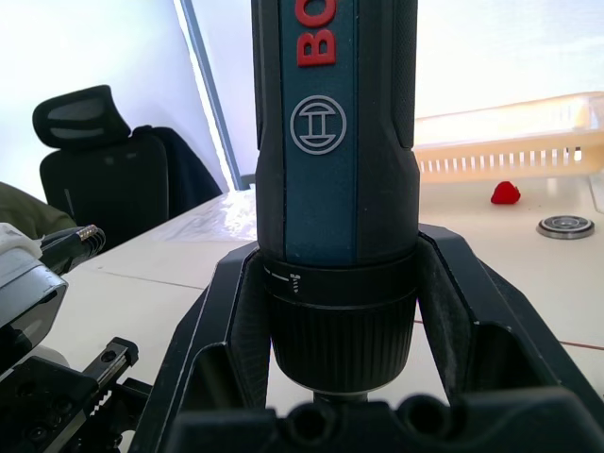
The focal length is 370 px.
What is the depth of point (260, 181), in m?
0.082
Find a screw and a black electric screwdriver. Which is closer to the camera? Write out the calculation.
Screw: pixel (109, 356), depth ≈ 15.6 cm
Black electric screwdriver: pixel (338, 175), depth ≈ 7.5 cm
Compare the depths: 7.5 < 15.6
Closer to the camera: black electric screwdriver
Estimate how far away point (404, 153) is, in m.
0.076
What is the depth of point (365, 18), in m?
0.069
